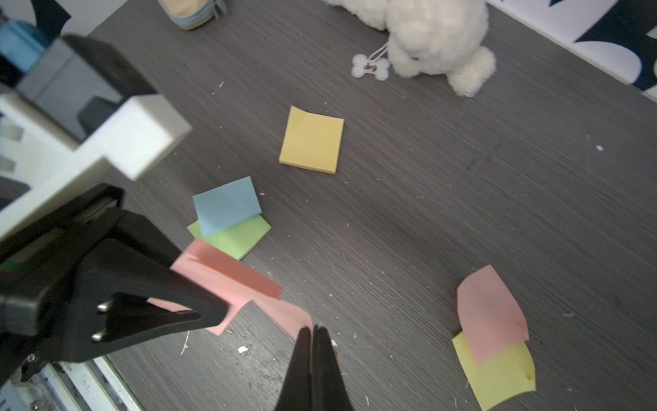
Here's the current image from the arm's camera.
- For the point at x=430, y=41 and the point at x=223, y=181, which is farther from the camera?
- The point at x=223, y=181.
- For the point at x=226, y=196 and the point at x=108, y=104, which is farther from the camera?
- The point at x=226, y=196.
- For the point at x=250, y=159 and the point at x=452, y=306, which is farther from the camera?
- The point at x=250, y=159.
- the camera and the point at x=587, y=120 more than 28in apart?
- No.
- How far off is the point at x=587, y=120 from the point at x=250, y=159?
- 18.2in.
